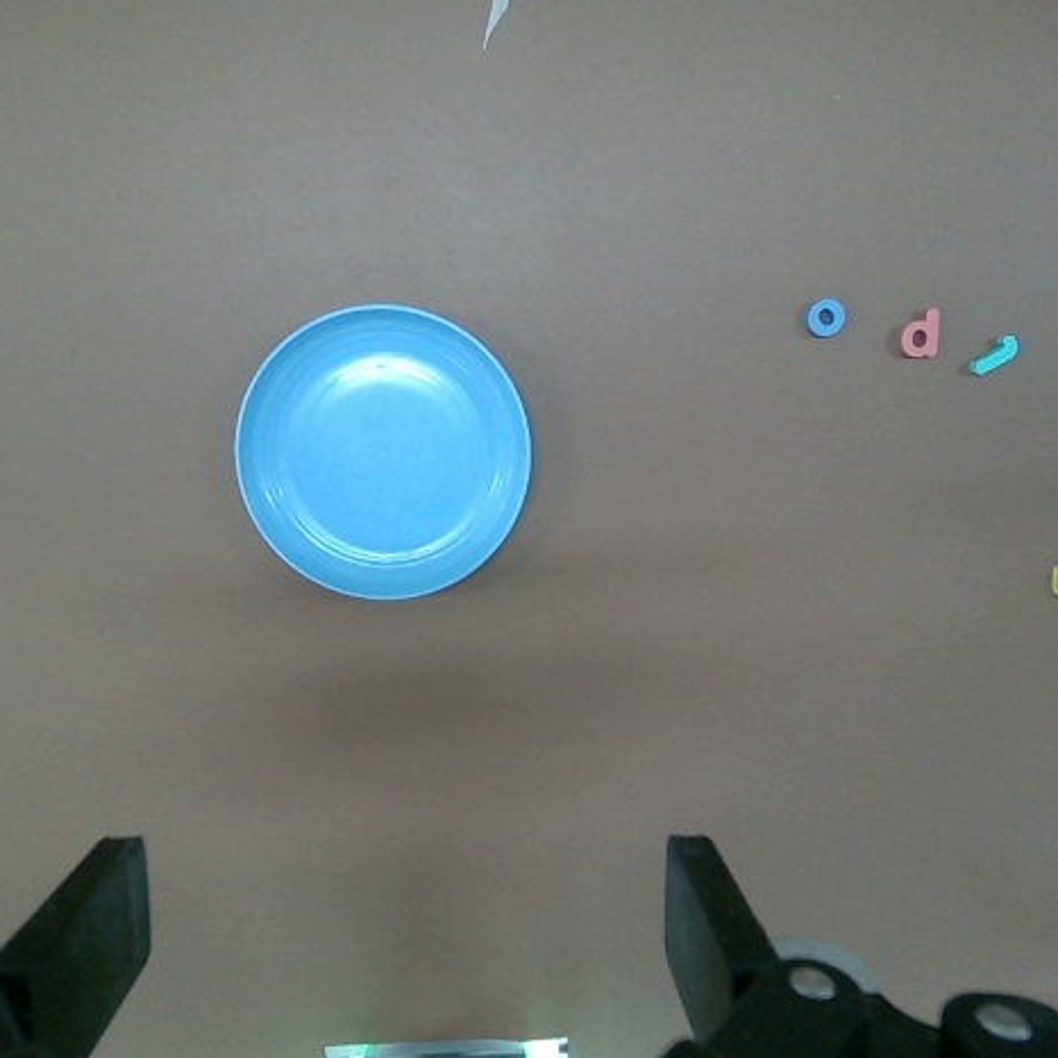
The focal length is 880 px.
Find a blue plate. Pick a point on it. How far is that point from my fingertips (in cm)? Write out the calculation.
Where the fingertips would meet: pixel (410, 855), depth ~ 16.4 cm
Blue plate: pixel (384, 450), depth ~ 60.1 cm
Ahead = object depth - fingertip depth = 60.1 - 16.4 = 43.7 cm
Right of the fingertips ~ -4.5 cm
Down from the fingertips ~ -11.2 cm
Total distance = sqrt(ahead**2 + right**2 + down**2) = sqrt(43.7**2 + (-4.5)**2 + (-11.2)**2) = 45.3 cm
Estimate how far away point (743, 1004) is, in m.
0.107
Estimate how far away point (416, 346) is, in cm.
58.7
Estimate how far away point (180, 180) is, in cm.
57.3
